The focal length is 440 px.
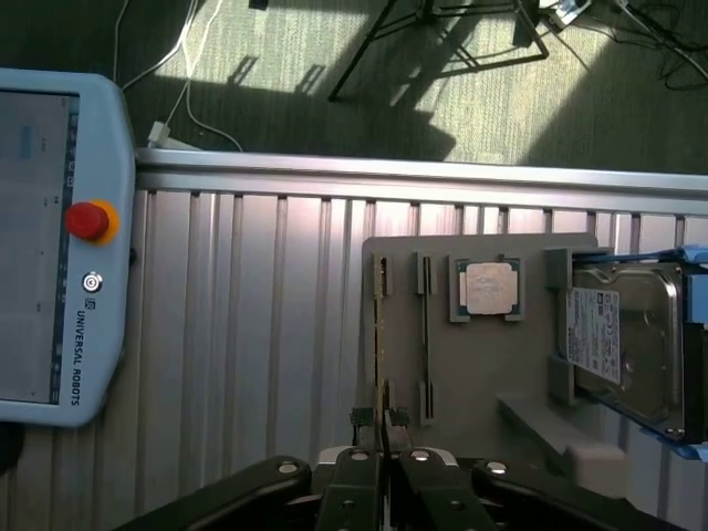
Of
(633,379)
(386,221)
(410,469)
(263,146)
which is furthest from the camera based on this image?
(263,146)

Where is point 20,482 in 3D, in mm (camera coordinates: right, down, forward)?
(-307, 196, 399)

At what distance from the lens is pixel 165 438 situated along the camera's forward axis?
1.300 ft

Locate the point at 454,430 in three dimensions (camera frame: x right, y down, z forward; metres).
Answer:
(0.090, 0.142, 0.385)

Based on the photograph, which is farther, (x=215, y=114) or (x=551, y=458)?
(x=215, y=114)

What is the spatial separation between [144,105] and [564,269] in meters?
1.259

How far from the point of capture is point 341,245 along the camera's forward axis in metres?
0.395

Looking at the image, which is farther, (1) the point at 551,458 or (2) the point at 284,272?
(2) the point at 284,272

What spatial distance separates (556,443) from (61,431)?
42.1 cm

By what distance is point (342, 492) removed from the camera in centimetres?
8.6

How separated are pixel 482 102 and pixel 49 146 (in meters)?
1.129

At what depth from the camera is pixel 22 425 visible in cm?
39.9

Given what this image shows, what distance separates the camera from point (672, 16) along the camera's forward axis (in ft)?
4.043

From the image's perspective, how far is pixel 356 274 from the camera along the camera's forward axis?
1.291ft

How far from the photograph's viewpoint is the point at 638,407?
269 millimetres

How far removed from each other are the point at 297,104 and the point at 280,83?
0.077 meters

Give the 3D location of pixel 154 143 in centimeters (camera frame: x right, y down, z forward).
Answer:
(-54.9, -35.4, 119.8)

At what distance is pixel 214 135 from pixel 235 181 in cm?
93.1

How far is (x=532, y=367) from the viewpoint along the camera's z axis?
384 millimetres

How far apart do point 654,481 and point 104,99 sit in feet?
1.919

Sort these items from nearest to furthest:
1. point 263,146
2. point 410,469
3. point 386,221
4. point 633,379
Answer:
1. point 410,469
2. point 633,379
3. point 386,221
4. point 263,146

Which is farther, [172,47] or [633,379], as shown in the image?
[172,47]

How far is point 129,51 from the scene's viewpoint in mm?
1235
